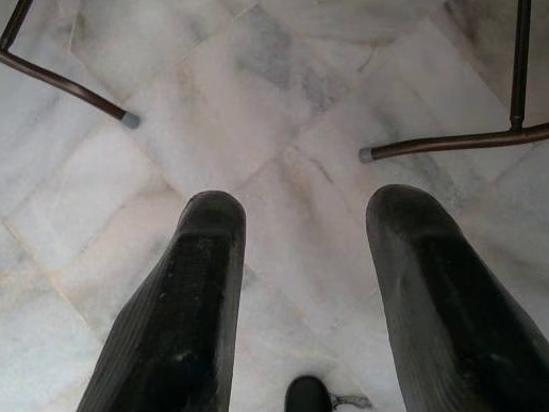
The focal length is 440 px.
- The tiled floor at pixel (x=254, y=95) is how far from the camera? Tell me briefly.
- About 80.7 cm from the camera.
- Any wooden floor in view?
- no
